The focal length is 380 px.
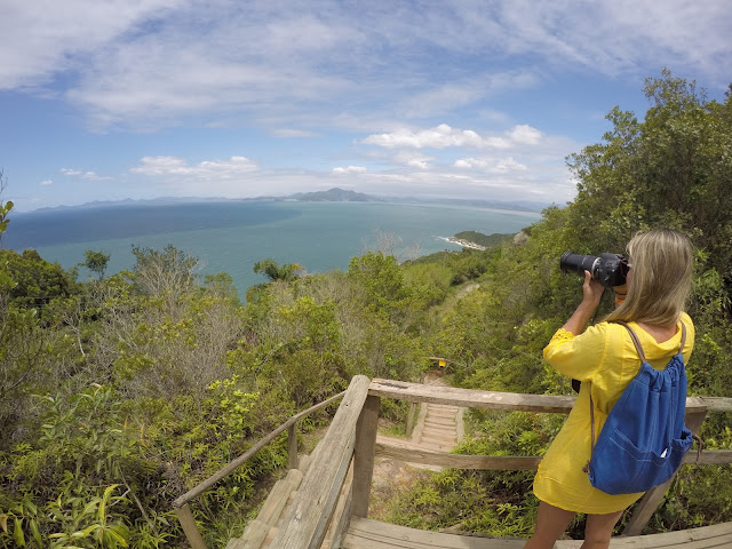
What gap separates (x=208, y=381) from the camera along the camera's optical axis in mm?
5578

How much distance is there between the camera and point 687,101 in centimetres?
636

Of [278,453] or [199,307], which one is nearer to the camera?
[278,453]

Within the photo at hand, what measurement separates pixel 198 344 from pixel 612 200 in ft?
25.5

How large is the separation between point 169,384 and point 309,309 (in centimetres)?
312

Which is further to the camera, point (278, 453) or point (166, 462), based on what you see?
point (278, 453)

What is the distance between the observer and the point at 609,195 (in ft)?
23.4

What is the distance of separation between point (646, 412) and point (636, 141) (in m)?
7.33

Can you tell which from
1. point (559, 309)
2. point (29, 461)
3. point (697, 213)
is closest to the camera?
point (29, 461)

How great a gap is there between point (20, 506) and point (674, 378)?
11.9 ft

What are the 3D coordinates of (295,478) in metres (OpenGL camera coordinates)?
(-0.65, -1.89, -3.49)

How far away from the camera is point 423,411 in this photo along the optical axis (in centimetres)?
912

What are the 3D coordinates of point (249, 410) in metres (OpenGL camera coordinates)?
(-1.52, -1.78, -4.95)

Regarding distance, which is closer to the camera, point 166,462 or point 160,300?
point 166,462

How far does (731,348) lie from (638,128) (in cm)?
426

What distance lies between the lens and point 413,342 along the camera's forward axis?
10.5m

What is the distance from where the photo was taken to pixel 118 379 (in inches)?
202

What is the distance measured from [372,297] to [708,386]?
1166 centimetres

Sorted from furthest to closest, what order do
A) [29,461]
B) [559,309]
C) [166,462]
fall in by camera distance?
[559,309] > [166,462] > [29,461]

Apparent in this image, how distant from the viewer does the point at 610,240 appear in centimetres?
679

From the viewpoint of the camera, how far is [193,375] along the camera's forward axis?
5555mm

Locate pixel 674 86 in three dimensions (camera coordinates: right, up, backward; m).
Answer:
(5.37, 3.28, -6.57)

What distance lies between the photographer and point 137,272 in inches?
542
